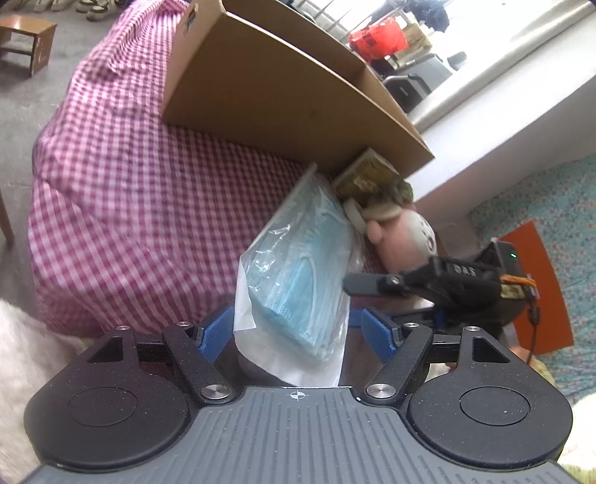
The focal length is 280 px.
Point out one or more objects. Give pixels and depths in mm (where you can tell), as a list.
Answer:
- small wooden stool (28,41)
- white ledge (503,97): 787 mm
- grey concrete floor (22,112)

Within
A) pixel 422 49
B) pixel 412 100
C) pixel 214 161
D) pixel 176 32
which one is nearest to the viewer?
pixel 214 161

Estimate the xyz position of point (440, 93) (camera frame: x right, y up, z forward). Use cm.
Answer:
(64.9, 69.6, 102.5)

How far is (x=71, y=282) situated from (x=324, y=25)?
202.9cm

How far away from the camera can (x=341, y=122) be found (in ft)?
0.88

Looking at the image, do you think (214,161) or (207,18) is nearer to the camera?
(207,18)

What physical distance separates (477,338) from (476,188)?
1316 millimetres

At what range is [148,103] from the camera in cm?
20.2

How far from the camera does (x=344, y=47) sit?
42.3 centimetres

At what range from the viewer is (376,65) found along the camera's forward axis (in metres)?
1.31

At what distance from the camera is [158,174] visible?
0.18 m

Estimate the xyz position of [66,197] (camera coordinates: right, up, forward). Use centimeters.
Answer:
(-14.0, 2.8, 12.3)

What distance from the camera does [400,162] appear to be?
36.0 centimetres

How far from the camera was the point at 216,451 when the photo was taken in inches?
1.61

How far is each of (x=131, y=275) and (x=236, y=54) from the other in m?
0.17

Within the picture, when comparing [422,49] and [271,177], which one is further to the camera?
[422,49]

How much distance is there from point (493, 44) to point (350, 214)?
1296 mm

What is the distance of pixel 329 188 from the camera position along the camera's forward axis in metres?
0.32
